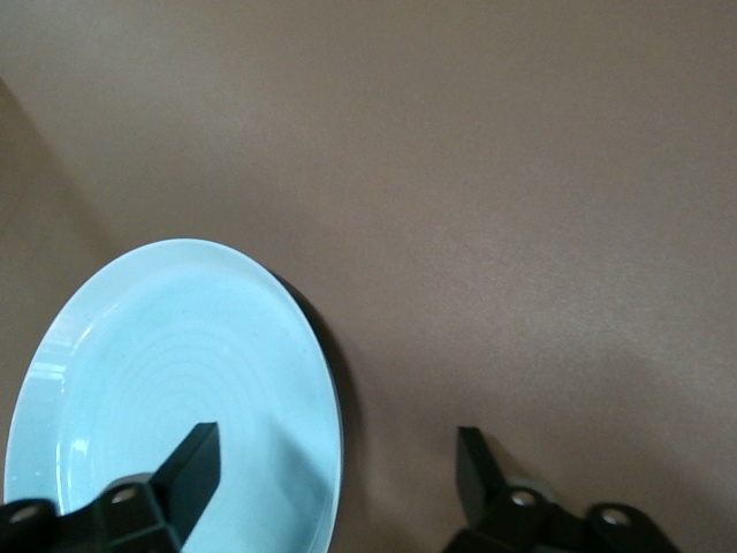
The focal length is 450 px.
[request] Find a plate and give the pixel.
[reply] (173, 392)
